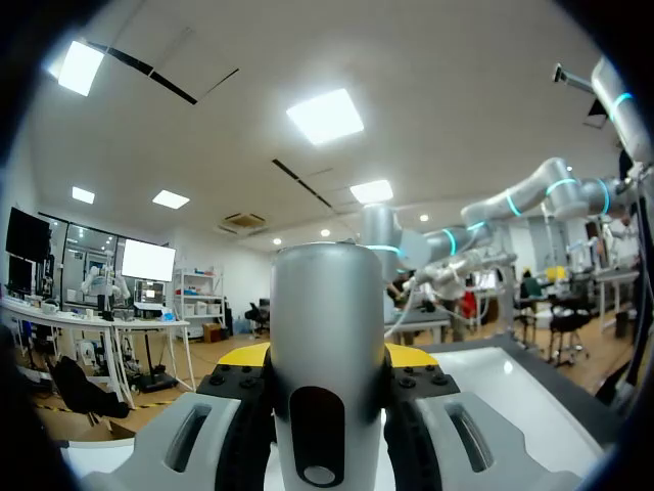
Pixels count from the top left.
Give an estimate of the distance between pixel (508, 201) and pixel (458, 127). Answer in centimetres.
200 centimeters
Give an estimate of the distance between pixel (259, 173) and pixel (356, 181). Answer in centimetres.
144 centimeters
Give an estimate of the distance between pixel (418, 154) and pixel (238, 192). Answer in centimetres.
274 centimeters
